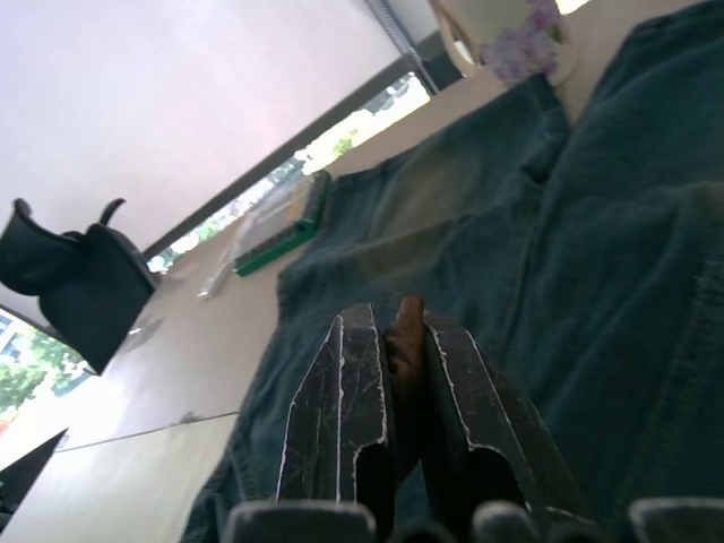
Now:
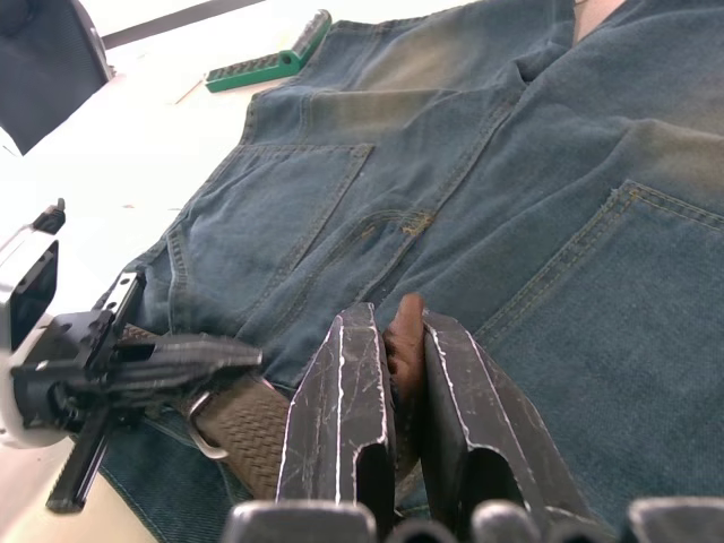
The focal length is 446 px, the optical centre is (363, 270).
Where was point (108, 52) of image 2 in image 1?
[150, 263]
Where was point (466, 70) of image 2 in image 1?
[474, 187]
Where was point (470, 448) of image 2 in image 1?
on the gripper
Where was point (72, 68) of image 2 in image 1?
[124, 287]
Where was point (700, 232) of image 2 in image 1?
out of view
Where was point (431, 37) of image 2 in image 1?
[428, 165]
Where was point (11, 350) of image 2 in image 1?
out of view
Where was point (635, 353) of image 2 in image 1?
out of view
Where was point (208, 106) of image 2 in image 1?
[243, 292]
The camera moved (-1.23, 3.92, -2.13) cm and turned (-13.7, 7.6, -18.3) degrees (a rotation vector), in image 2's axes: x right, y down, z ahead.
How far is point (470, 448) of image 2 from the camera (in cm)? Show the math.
Match in image 1: it moves with the camera, so can't triangulate
Depth ≈ 5.9 cm
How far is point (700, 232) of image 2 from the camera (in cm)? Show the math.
Match in image 1: out of view, so can't triangulate
Depth ≈ 19.9 cm
